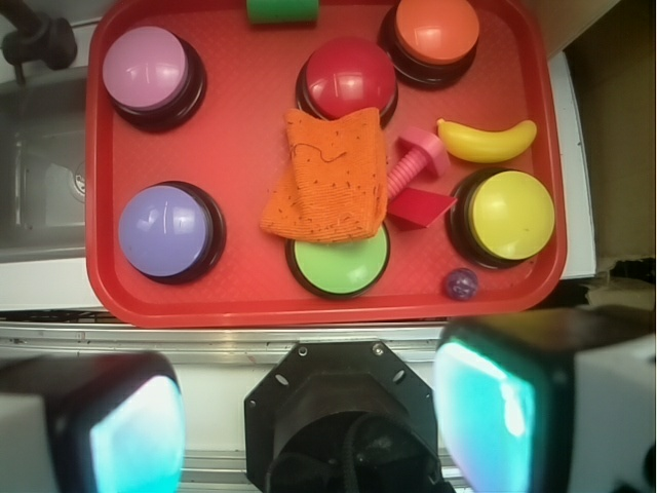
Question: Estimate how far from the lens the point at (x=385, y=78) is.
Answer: Approx. 26.1 centimeters.

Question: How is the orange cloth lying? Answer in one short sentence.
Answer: It is crumpled and partly covers the green button.

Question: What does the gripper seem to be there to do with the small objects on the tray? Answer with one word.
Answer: Picking

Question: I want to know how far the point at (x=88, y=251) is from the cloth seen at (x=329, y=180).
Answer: Approx. 20.9 centimeters.

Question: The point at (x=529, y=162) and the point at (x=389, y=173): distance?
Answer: Approx. 13.8 centimeters.

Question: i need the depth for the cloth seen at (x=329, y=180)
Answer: Approx. 23.4 centimeters.

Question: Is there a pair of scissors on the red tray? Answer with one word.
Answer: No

